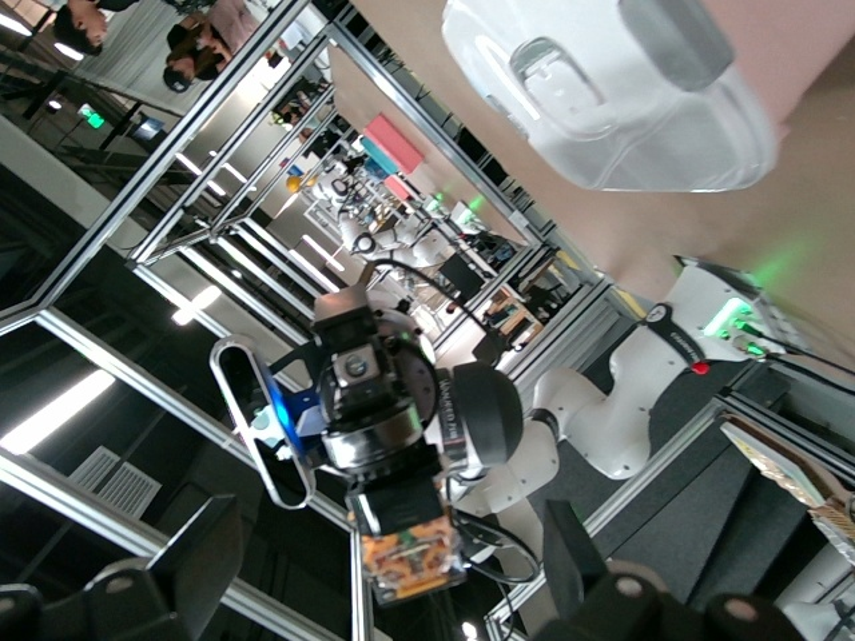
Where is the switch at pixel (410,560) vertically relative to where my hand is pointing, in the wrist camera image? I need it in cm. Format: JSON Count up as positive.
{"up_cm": -12.7}
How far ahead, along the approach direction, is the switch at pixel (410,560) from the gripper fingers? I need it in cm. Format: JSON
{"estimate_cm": 18.1}
